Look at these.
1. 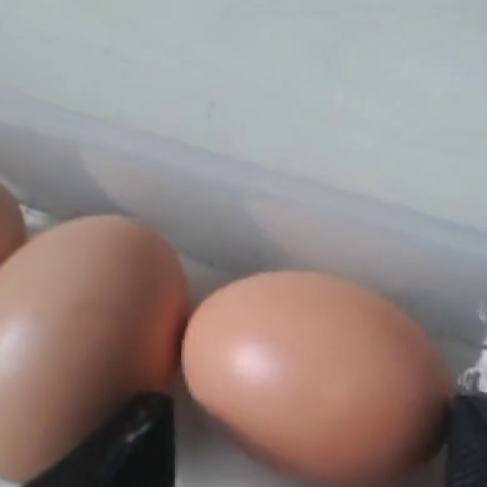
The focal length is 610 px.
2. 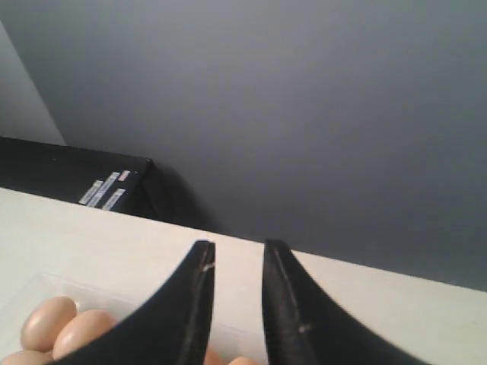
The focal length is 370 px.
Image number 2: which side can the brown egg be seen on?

Left.

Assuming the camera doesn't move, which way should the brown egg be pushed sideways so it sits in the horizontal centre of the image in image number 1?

Right.

